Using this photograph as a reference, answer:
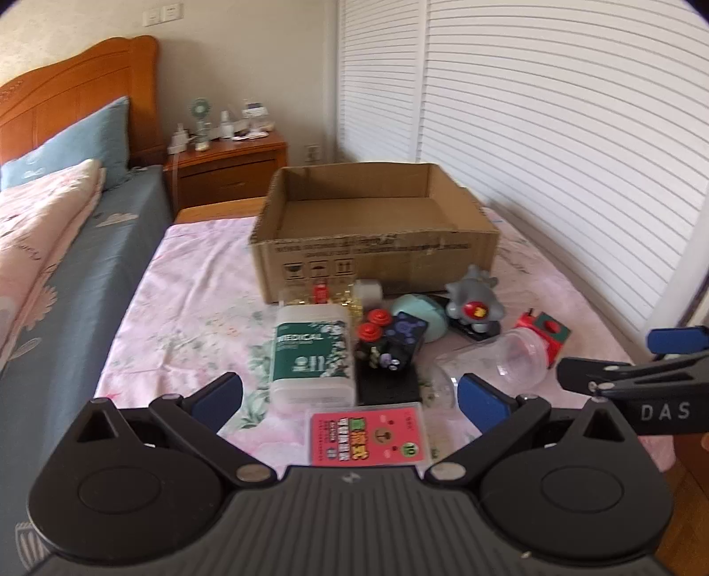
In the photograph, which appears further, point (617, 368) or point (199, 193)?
point (199, 193)

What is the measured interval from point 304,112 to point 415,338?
152.6cm

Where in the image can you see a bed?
(66,247)

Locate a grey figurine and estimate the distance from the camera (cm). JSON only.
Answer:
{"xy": [474, 305], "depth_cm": 27.0}

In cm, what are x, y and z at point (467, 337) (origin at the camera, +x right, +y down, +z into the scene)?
(11.5, 4.0, 30.9)

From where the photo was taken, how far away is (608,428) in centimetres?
6.6

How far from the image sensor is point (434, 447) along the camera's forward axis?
0.736 ft

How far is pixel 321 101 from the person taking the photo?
1.423m

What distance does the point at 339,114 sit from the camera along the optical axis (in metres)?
1.447

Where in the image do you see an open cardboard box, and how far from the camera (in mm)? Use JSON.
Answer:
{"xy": [377, 252], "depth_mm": 314}

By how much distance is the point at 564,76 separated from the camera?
0.379m

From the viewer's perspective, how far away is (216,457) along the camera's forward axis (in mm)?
63

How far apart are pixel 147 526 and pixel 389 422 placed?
210 millimetres

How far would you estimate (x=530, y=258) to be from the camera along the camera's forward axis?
0.407m

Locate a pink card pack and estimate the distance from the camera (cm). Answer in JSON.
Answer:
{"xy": [367, 436], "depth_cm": 22.2}

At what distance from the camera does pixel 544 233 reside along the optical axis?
21.68 inches

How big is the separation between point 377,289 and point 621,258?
0.427 meters

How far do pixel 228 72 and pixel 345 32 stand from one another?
56.0cm

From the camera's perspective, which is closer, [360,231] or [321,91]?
[360,231]

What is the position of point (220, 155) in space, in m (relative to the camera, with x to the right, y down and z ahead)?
(-0.470, -0.516, 1.059)

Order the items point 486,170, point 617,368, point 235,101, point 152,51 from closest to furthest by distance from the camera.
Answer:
point 617,368
point 486,170
point 152,51
point 235,101
